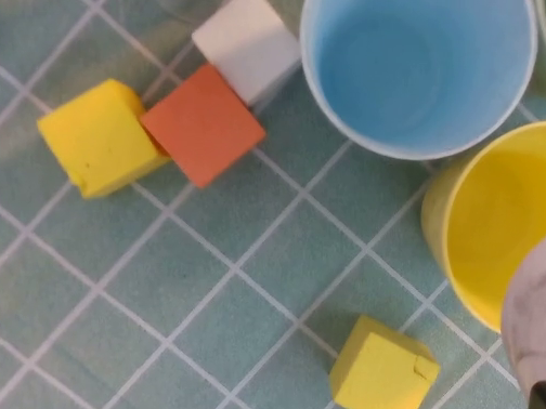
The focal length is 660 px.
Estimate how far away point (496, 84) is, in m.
0.235
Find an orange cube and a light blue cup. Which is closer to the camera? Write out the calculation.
Orange cube: pixel (202, 124), depth ≈ 26.3 cm
Light blue cup: pixel (419, 66), depth ≈ 30.1 cm
Compare the depths: 26.3 < 30.1
Answer: orange cube
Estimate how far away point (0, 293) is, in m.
0.303
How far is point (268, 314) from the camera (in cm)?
31.3
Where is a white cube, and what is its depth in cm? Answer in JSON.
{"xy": [249, 47], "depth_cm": 26.8}
